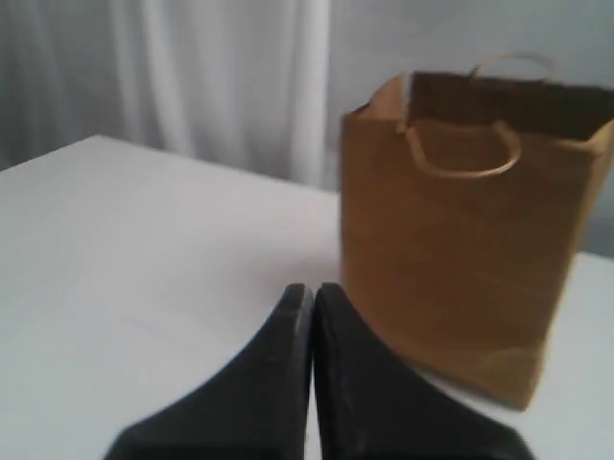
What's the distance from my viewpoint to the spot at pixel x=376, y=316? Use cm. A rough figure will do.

48

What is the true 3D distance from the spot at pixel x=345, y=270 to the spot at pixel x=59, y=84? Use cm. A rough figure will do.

104

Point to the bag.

x=461, y=230

